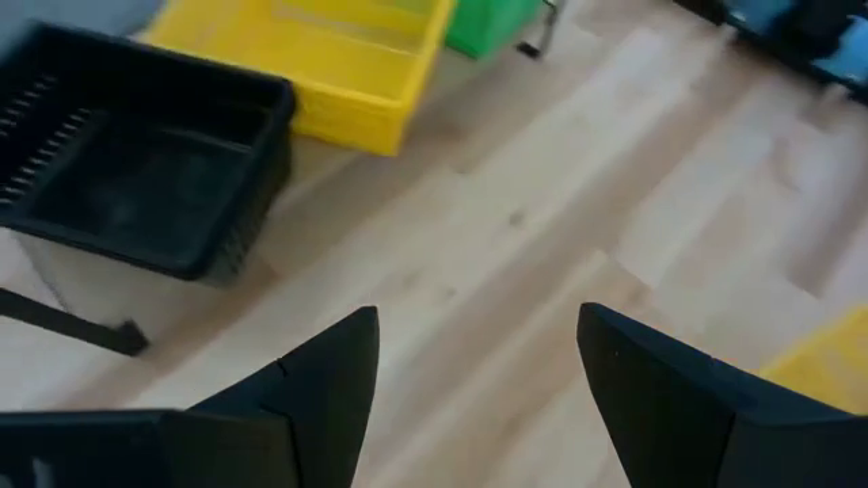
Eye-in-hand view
Horizontally, relative to the black basket at (145, 128), is the green basket at (490, 21) left or right in the picture? Right
Hey, the place where the yellow basket at (354, 48) is: how would the green basket at (490, 21) have to move to get there, in the camera's left/right, up/down and forward/back? In centimetres, please. Left 9.9 cm, then down 0.2 cm, then forward 3.6 cm
robot gripper, avoid the black basket at (145, 128): which vertical image direction? Down
